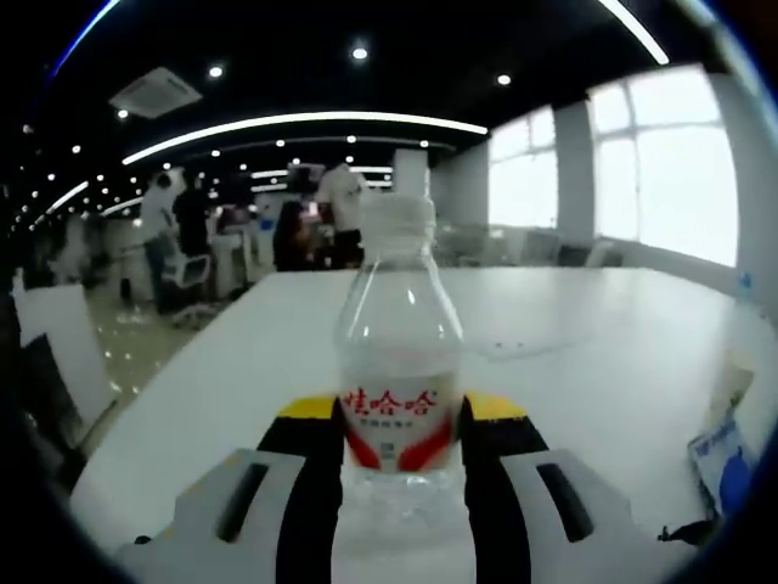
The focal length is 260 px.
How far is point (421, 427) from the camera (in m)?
0.084
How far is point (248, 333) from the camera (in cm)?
35.9
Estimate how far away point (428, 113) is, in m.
3.679
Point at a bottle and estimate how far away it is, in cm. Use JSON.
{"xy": [409, 437], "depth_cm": 8.4}
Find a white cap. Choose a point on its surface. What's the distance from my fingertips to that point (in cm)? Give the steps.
Where the fingertips would meet: pixel (394, 384), depth ≈ 12.4 cm
White cap: pixel (395, 219), depth ≈ 9.0 cm
Forward = object depth − fingertip depth = 9.0 − 12.4 = -3.4 cm
Right of the fingertips ≈ 0.1 cm
Down from the fingertips ≈ -7.4 cm
Distance = √(forward² + right² + down²) = √((-3.4)² + 0.1² + (-7.4)²) = 8.1 cm
